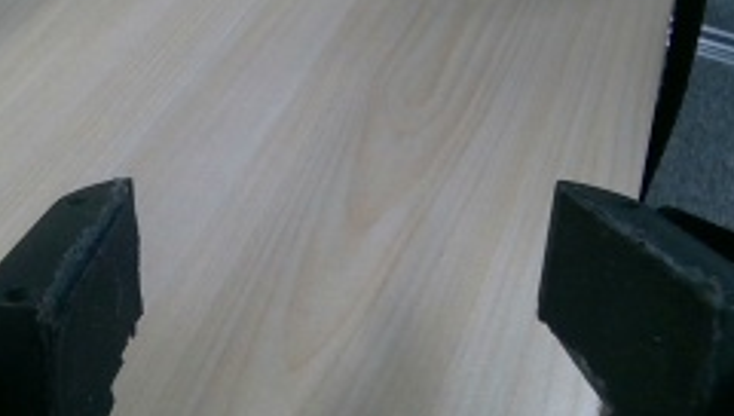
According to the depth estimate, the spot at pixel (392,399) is 15.8 cm from the camera.
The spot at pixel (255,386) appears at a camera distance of 15.5 cm.
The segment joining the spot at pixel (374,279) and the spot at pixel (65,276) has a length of 10.9 cm.
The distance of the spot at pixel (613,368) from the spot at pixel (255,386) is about 8.8 cm.
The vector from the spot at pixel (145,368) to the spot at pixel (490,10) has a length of 17.2 cm.
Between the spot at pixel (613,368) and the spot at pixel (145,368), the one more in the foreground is the spot at pixel (613,368).
